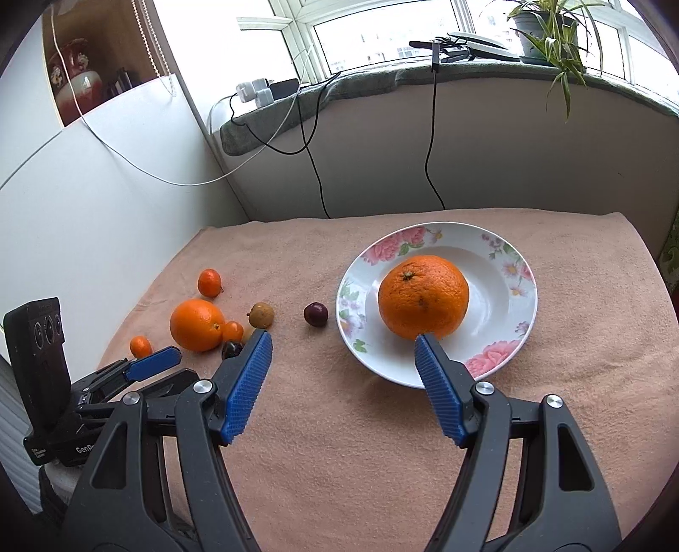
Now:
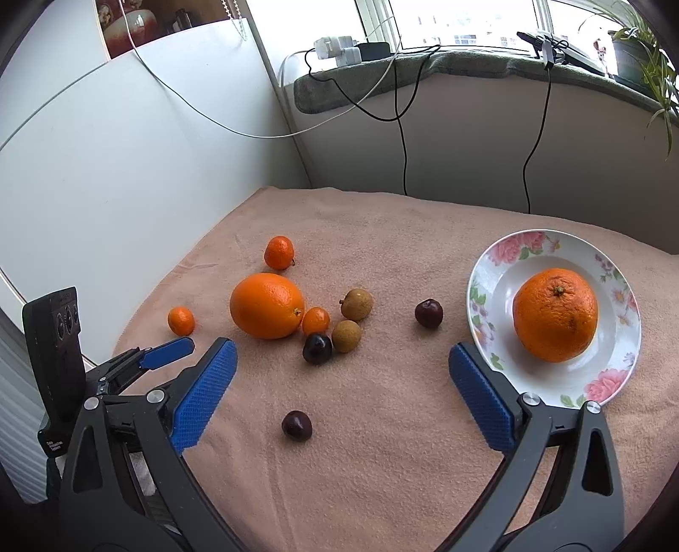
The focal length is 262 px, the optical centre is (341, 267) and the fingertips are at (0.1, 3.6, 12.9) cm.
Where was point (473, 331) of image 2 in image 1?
[339, 323]
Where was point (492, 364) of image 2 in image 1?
[356, 349]
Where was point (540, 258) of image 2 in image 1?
[421, 250]
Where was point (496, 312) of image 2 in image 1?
[371, 304]
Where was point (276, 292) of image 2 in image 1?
[198, 312]
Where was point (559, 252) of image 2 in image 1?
[442, 240]
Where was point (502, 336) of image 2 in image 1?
[374, 325]
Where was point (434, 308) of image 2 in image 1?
[318, 309]
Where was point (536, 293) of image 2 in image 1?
[388, 281]
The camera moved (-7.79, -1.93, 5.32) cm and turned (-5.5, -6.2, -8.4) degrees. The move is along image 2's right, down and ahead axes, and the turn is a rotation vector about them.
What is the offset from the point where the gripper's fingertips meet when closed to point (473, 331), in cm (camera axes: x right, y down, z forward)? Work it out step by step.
Same point in image 1: (339, 323)
Lens distortion: too large to triangulate
Depth: about 16.4 cm
Right of the camera: about 9.4 cm
Down from the camera: about 4.5 cm
From the fingertips = (right, down, depth) - fingertips = (9.4, 4.5, 16.4) - (0.1, 3.6, 12.9) = (9.3, 0.9, 3.5) cm
Between the fingers? no
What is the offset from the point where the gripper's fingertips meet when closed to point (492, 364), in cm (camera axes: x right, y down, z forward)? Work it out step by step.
Same point in image 1: (356, 349)
Lens distortion: too large to triangulate
Depth: about 14.5 cm
Right of the camera: about 10.1 cm
Down from the camera: about 6.4 cm
From the fingertips = (right, down, depth) - fingertips = (10.1, 6.4, 14.5) - (0.1, 3.6, 12.9) = (10.0, 2.8, 1.6) cm
Between the fingers? no
